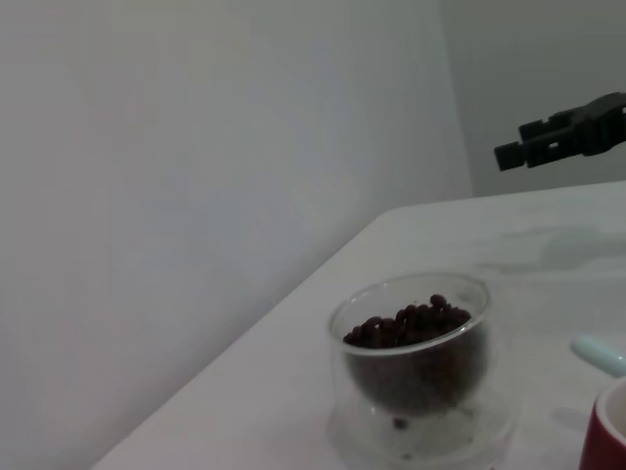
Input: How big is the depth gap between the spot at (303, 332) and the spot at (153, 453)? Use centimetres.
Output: Approximately 10.3 centimeters
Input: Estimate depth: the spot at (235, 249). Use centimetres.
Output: Approximately 54.5 centimeters
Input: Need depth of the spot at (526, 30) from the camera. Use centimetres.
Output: Approximately 83.5 centimeters
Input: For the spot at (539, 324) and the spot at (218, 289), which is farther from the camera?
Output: The spot at (218, 289)
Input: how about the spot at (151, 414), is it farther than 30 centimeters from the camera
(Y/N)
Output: Y
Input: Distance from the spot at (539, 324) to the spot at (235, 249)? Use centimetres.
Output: Approximately 26.7 centimeters
